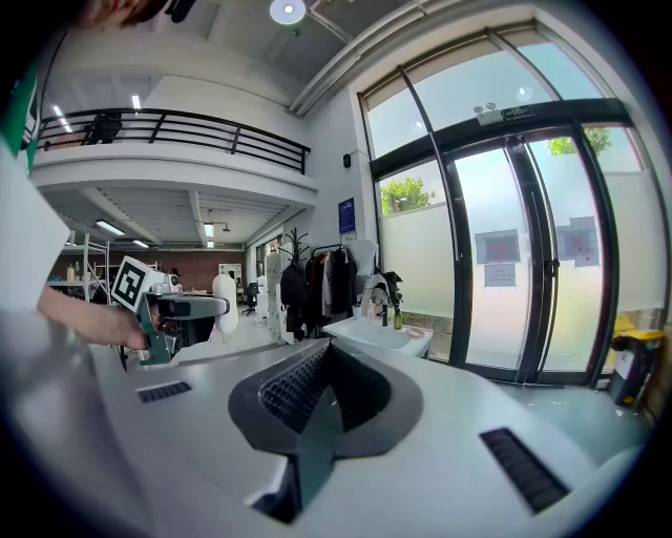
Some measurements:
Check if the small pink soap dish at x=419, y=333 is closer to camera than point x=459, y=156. Yes
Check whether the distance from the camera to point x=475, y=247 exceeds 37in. Yes
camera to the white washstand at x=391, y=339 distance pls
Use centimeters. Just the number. 101.9
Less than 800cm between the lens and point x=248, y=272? Yes
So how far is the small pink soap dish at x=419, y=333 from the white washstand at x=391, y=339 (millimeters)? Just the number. 200
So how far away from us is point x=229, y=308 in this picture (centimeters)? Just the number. 21.6
